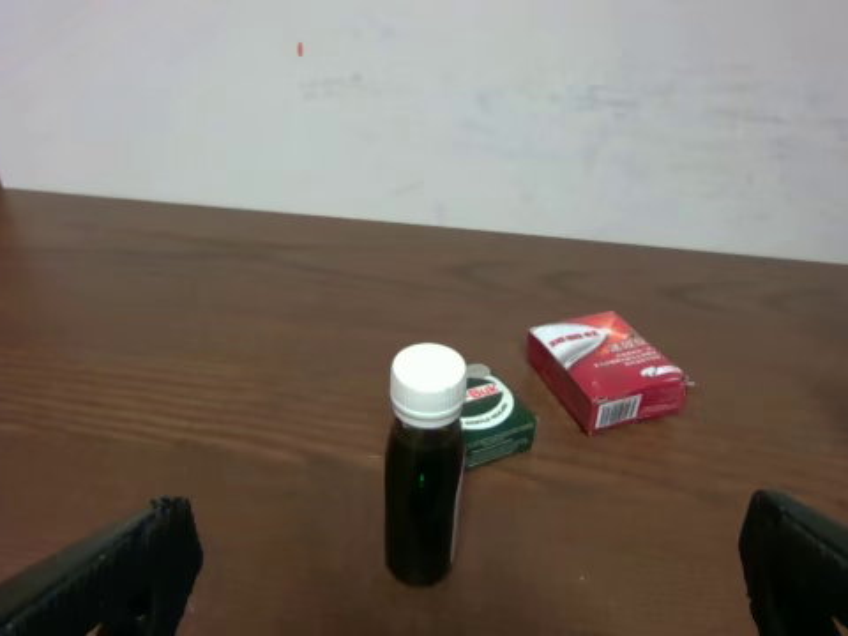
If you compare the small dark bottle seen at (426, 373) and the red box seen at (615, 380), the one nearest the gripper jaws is the small dark bottle.
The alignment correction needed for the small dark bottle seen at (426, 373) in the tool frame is 1.0 centimetres to the left and 4.1 centimetres down.
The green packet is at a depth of 32.4 centimetres.
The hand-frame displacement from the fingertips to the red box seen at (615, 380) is 9.8 centimetres to the right, 11.7 centimetres down and 22.9 centimetres forward.
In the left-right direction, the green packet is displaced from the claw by 2.4 centimetres to the right.
